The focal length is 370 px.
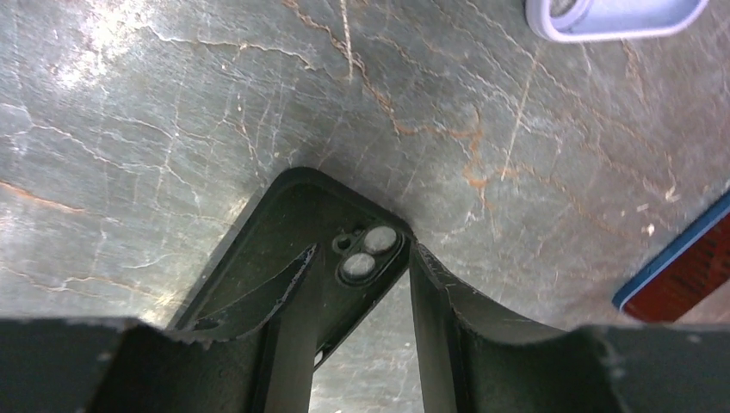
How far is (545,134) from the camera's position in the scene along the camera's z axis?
0.571 feet

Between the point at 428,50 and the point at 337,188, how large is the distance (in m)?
0.07

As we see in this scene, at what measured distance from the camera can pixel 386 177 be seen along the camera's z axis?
0.544 feet

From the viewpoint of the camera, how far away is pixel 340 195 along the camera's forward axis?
161mm

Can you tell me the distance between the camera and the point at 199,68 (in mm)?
127

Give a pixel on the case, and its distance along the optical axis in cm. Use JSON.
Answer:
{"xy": [275, 258], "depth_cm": 16.9}

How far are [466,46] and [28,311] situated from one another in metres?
0.21

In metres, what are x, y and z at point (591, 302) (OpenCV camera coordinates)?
(0.152, 0.066, 0.254)

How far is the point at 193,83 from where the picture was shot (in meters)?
0.13

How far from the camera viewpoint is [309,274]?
0.11m

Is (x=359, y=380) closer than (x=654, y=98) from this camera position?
No

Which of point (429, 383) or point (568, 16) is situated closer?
point (429, 383)

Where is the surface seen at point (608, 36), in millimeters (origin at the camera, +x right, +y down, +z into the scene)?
(95, -69, 148)

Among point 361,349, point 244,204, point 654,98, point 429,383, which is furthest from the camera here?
point 361,349

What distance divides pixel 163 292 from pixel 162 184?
0.06 metres

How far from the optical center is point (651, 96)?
0.18 meters

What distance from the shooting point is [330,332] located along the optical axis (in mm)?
201

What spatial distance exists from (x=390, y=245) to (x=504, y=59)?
9.8cm
